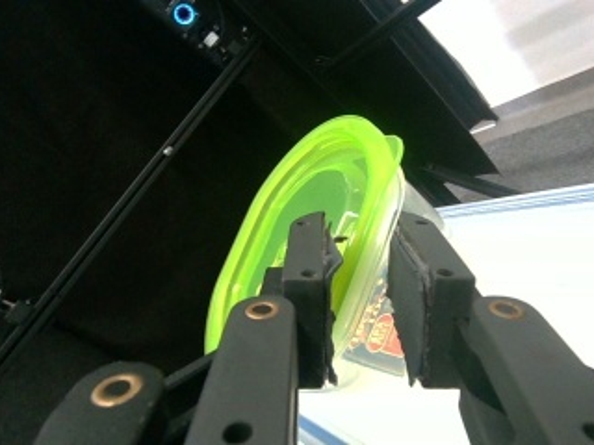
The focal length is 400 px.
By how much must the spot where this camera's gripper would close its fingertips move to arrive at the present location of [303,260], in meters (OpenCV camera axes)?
(-0.015, 0.002, -0.024)

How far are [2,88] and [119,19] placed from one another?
0.351m

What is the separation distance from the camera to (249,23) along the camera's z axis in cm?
125.4

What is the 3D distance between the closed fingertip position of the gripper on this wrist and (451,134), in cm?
144.3

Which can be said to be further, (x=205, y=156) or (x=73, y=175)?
(x=205, y=156)

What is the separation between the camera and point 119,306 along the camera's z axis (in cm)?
114.2

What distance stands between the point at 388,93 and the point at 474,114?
597mm

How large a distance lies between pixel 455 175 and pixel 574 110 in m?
0.540

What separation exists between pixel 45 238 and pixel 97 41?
21.42 inches

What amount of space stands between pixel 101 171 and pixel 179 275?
360mm

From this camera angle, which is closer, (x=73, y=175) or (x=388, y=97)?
(x=73, y=175)

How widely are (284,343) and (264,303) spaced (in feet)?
0.042

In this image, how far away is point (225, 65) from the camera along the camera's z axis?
127.5 centimetres

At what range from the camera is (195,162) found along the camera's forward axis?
1.252 metres

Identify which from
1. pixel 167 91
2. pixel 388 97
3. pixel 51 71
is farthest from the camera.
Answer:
pixel 388 97

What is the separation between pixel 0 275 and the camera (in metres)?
0.987

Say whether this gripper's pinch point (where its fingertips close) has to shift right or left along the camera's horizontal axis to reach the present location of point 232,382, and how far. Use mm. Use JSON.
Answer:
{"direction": "left", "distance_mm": 25}

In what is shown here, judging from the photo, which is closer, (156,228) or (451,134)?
(156,228)

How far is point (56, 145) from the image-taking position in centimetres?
107.7

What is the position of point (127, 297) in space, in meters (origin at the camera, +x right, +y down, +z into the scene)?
(-0.469, 0.209, 1.151)

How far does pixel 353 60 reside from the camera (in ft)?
4.193

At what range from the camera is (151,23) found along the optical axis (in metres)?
1.198

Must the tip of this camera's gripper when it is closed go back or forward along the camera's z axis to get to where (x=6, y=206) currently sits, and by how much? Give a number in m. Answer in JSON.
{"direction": "forward", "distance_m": 0.909}

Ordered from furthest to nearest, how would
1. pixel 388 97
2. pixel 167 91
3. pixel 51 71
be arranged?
pixel 388 97 > pixel 167 91 > pixel 51 71

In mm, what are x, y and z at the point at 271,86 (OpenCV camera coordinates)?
(-81, -456, 1357)

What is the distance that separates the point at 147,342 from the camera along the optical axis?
1.177 metres

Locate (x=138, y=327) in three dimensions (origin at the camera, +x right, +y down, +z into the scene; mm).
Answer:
(-444, 296, 1165)
